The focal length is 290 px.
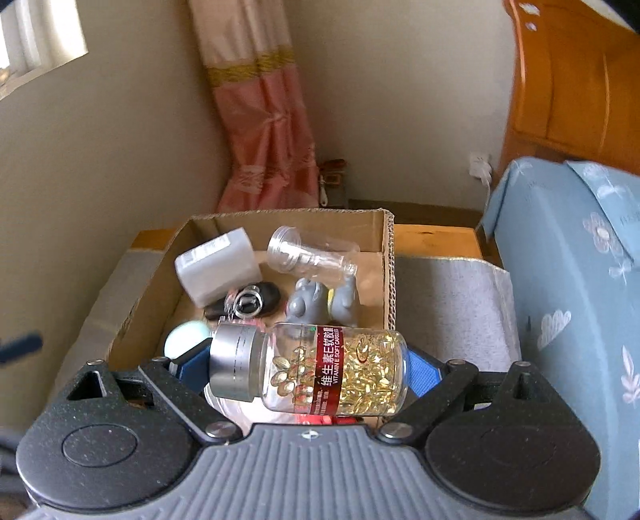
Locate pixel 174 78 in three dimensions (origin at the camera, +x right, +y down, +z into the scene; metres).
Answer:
(-0.326, -0.480, 0.559)

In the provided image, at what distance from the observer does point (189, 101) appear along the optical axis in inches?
25.23

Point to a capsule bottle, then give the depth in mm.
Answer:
(332, 368), 112 mm

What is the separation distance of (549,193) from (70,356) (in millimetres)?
1072

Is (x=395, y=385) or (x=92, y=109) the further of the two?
(x=92, y=109)

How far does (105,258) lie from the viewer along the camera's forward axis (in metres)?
0.465

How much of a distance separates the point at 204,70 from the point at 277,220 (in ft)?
2.146

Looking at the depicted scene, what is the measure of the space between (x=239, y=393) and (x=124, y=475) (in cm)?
7.8

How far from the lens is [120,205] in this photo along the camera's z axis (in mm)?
492

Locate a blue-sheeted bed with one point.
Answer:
[580, 280]

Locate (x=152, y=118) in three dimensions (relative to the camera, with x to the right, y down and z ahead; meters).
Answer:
(-0.345, -0.346, 0.528)

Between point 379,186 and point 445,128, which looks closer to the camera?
point 445,128

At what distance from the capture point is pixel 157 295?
1.001ft

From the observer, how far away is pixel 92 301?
435mm

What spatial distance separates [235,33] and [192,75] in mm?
176

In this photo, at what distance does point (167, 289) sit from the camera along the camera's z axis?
0.322 m

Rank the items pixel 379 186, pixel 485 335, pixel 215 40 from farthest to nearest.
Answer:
pixel 379 186 > pixel 215 40 > pixel 485 335

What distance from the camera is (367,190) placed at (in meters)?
1.188

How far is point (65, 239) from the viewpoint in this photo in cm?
37.2
